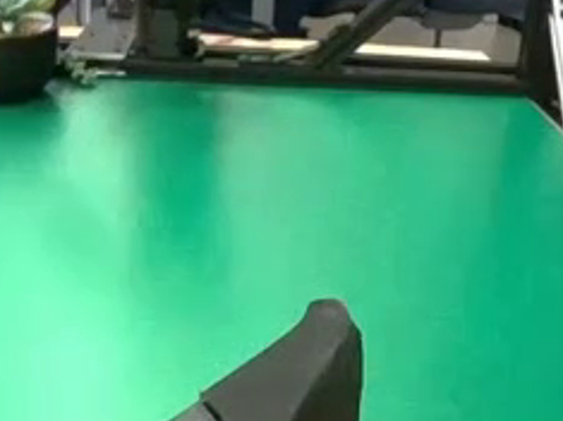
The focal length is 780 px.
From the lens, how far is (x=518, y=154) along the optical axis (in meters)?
0.587

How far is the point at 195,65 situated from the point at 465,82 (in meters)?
0.259

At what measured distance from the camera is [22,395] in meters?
0.350

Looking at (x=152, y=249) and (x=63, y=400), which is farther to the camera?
(x=152, y=249)

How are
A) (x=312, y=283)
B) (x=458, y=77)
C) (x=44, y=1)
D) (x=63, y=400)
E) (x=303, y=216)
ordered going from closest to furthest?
(x=63, y=400) → (x=312, y=283) → (x=303, y=216) → (x=44, y=1) → (x=458, y=77)

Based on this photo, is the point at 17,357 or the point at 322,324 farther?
the point at 17,357

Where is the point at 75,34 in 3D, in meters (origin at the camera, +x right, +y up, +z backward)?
(-0.186, 0.164, -0.771)

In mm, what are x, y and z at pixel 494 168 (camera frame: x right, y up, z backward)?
(159, 31, -562)

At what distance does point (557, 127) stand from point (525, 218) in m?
0.192

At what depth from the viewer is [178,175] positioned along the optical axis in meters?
0.547

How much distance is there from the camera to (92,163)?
56.1cm

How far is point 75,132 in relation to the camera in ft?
1.997

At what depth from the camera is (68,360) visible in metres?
0.371

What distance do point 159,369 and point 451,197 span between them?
0.244 meters

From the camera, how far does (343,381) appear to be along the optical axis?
90 millimetres

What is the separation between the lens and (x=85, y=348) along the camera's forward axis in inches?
14.95

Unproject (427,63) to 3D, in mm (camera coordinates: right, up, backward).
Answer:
(149, 150, -775)

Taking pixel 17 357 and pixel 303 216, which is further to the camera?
pixel 303 216

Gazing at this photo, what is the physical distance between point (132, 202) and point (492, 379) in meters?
0.260

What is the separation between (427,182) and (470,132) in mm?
111

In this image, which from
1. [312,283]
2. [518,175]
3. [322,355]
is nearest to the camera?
[322,355]

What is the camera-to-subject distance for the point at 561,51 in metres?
0.714

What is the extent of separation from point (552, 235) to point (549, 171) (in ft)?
0.339
